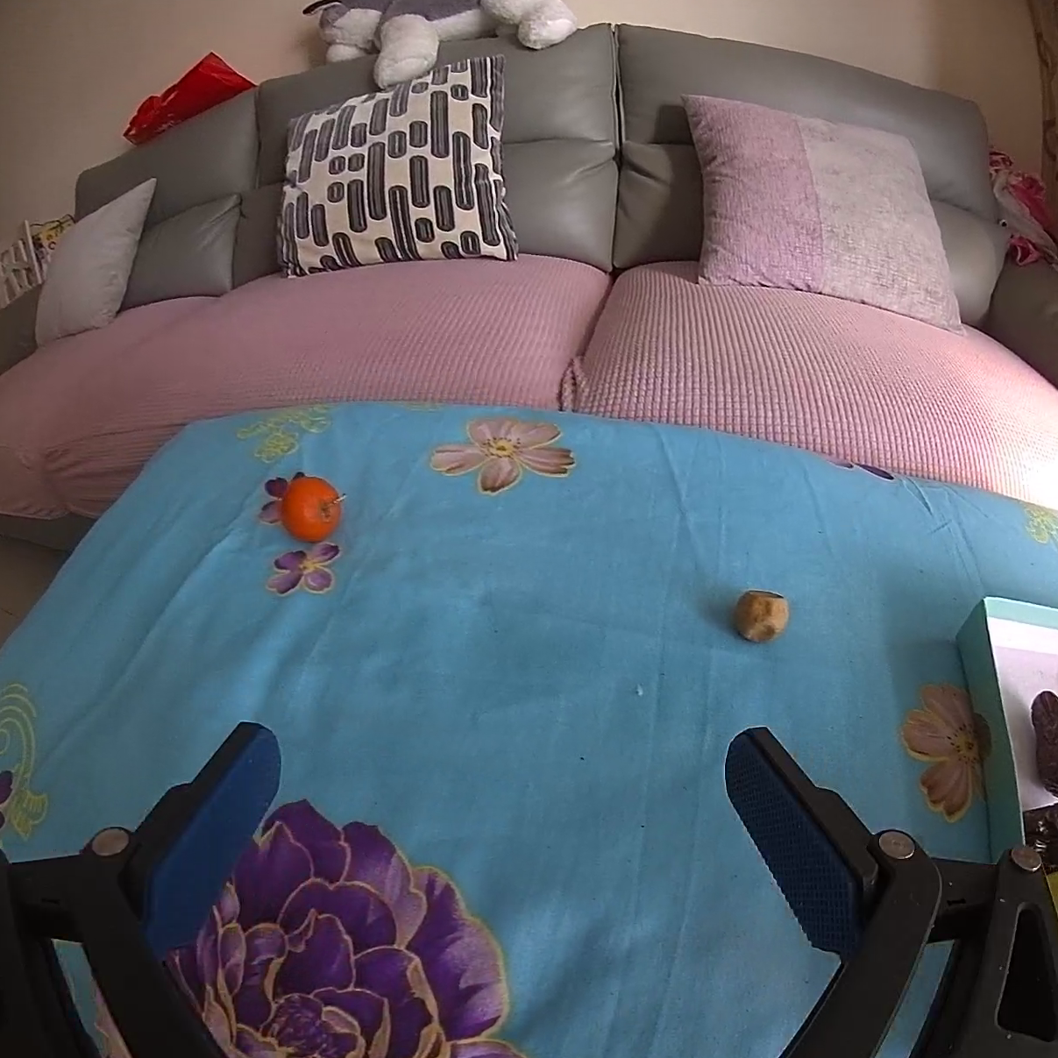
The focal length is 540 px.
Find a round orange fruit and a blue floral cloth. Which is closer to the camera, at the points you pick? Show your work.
Round orange fruit: pixel (311, 507), depth ≈ 27.8 cm
Blue floral cloth: pixel (500, 879), depth ≈ 16.4 cm
Comparison: 16.4 < 27.8
Closer: blue floral cloth
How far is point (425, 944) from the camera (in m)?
0.147
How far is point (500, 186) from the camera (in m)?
0.669
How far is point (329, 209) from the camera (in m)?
0.654
